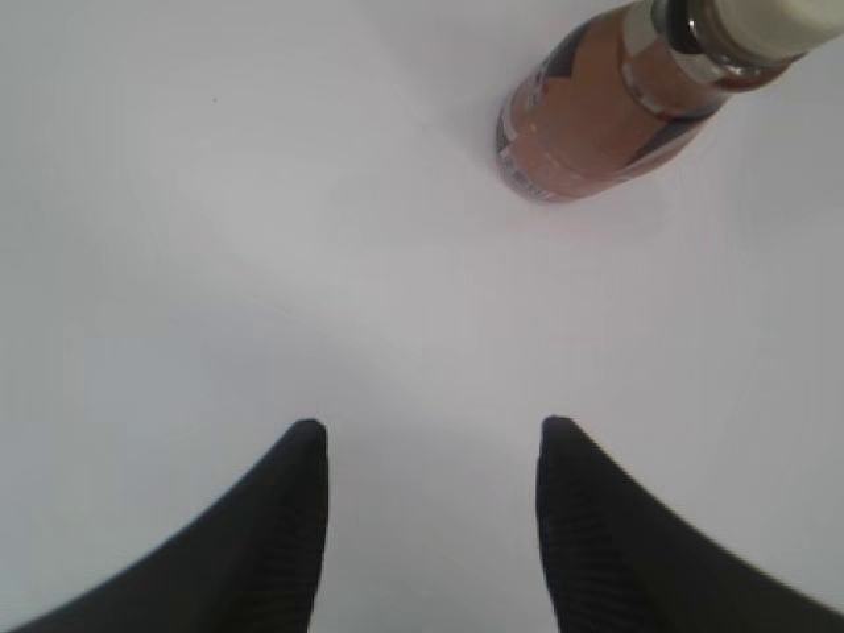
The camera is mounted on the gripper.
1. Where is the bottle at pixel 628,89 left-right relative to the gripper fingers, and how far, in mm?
Best guess: 57mm right.
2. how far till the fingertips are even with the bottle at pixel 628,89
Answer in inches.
3.9in.
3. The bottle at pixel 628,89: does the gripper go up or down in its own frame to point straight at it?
The gripper should go up.
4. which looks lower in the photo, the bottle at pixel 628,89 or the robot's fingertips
The robot's fingertips are lower in the photo.
